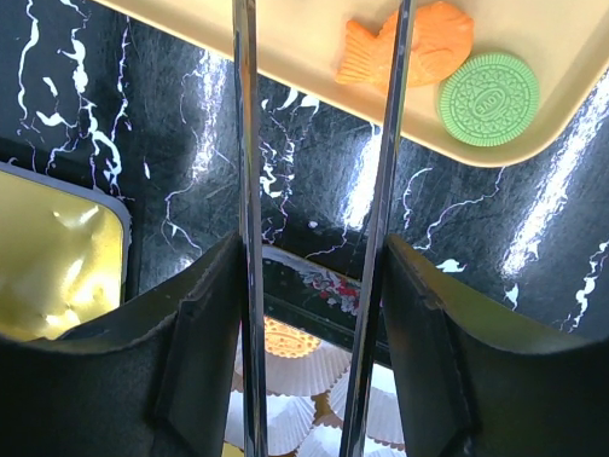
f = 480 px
Query: From the camera's view, the space between the paper cup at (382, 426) and the green disc lies on which side of the paper cup, left or right?
1) right 2) left
Result: 1)
Query: If a robot told to pick up whichever of the green disc or the paper cup is on the right grabbed the wrong one, which did it grab?
1) the paper cup 2) the green disc
Result: 1)
Query: In a camera coordinate system whose z axis points into the scene, would the orange fish sit at a lower z than the paper cup?
1) yes 2) no
Result: 1)
Query: If the photo were a map with north at the top, would the paper cup be north of the orange fish?
1) no 2) yes
Result: 1)
Query: To crop the green disc out of the photo while keeping the paper cup, which edge should you trim from: bottom or top?
1) top 2) bottom
Result: 1)
